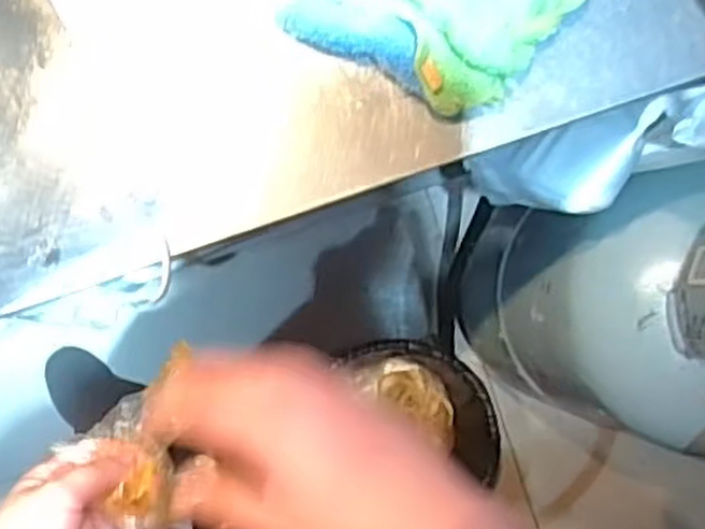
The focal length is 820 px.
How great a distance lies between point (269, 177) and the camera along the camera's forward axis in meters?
0.491

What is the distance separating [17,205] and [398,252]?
36.18 inches

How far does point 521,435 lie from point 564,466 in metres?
0.081

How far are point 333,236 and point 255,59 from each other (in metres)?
0.794

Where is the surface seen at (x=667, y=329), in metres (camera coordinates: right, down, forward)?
(0.273, 0.062, 0.794)

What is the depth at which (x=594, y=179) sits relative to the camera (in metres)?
0.685

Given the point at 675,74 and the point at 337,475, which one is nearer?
the point at 337,475

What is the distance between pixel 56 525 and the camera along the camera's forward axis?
383 millimetres

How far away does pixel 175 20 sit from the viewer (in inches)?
18.96

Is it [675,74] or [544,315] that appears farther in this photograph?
[544,315]

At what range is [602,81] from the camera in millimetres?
506

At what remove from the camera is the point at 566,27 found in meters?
0.504

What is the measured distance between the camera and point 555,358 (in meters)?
0.896

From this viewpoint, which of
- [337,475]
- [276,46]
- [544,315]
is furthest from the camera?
[544,315]

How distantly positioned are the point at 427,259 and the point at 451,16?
86.8 centimetres

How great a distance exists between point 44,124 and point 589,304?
0.564 m

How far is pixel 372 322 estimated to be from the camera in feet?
4.307

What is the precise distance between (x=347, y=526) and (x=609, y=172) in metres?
0.433

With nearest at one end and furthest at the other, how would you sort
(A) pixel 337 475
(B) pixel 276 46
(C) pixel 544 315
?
1. (A) pixel 337 475
2. (B) pixel 276 46
3. (C) pixel 544 315

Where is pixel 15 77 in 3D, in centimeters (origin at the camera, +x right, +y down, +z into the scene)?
(-18.3, -10.2, 43.0)

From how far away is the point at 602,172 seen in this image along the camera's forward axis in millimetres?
683

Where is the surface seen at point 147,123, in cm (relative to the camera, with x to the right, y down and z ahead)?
(-11.9, -8.1, 46.7)
